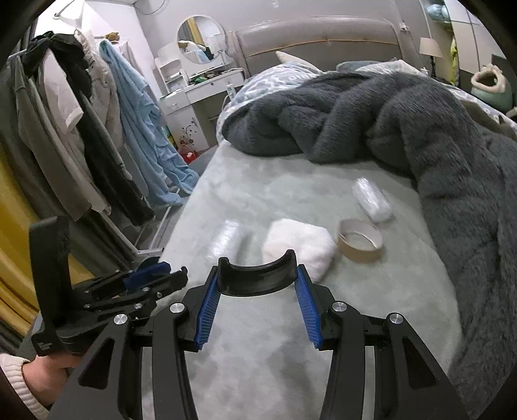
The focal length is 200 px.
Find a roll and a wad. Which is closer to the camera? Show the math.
Roll: pixel (224, 239), depth ≈ 23.2 cm
Wad: pixel (300, 242), depth ≈ 18.4 cm
Comparison: 18.4 < 23.2
Answer: wad
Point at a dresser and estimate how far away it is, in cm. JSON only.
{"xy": [206, 94], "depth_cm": 132.5}
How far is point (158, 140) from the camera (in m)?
1.103
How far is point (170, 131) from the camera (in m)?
1.525
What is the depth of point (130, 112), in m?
0.804
